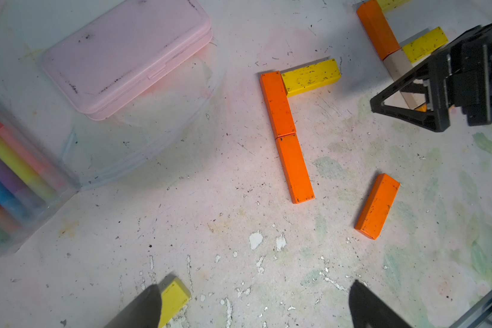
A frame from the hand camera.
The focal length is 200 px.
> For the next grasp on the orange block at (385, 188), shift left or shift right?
Right.
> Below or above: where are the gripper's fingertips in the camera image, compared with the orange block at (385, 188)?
Below.
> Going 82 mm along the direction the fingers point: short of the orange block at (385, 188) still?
Yes.
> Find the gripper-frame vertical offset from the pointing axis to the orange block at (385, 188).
Down 63 mm.
